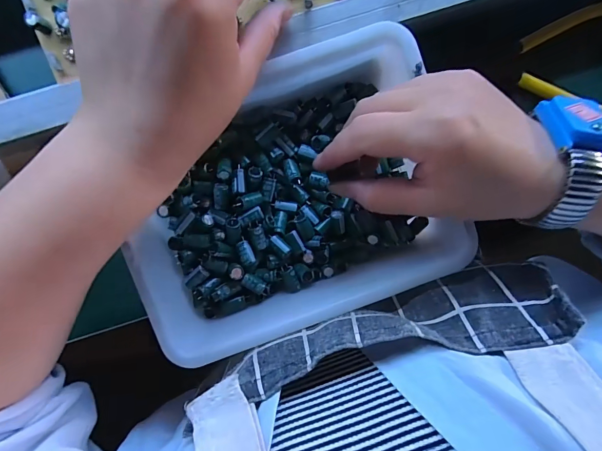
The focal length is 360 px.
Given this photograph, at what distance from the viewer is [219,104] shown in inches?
7.04

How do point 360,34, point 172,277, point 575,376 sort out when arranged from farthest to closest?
point 172,277
point 360,34
point 575,376

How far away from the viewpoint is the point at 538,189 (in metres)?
0.178

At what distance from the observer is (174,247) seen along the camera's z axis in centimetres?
25.4

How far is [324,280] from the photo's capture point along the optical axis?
26.3 cm

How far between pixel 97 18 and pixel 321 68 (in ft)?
0.421

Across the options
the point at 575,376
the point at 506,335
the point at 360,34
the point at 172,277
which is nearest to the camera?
the point at 575,376

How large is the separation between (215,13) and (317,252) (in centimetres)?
16.2

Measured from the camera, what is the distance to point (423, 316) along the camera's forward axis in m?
0.222

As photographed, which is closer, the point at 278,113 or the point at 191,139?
the point at 191,139

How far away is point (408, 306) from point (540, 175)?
0.107 m

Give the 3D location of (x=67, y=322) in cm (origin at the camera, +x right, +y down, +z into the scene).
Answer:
(-13.2, 5.5, 20.5)

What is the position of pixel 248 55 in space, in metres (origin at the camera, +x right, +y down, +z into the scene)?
(-0.027, -0.086, 0.185)

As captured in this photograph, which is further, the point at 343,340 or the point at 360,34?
the point at 360,34

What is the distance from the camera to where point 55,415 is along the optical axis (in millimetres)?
205

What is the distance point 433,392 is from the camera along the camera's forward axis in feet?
0.577

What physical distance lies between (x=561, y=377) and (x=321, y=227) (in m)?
0.159

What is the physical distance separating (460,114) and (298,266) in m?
0.145

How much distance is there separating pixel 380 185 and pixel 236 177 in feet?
0.329

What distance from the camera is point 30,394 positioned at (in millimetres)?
201

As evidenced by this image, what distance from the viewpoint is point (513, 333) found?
0.187 m

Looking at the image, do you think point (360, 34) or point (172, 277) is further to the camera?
point (172, 277)

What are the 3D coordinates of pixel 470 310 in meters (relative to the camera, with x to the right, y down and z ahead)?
(0.096, 0.048, 0.206)
